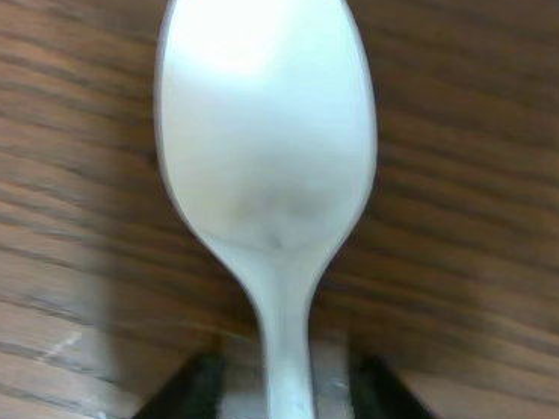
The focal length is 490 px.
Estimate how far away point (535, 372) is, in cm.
9.9
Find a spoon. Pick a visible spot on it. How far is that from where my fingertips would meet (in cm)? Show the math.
Where the fingertips would meet: at (273, 379), depth ≈ 9.5 cm
Spoon: at (266, 106), depth ≈ 8.3 cm
Ahead = object depth - fingertip depth = 8.3 - 9.5 = -1.2 cm
Right of the fingertips ≈ -0.1 cm
Down from the fingertips ≈ -5.0 cm
Distance = √(ahead² + right² + down²) = √((-1.2)² + (-0.1)² + (-5.0)²) = 5.1 cm
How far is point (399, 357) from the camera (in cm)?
9.8
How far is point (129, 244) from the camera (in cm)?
9.5
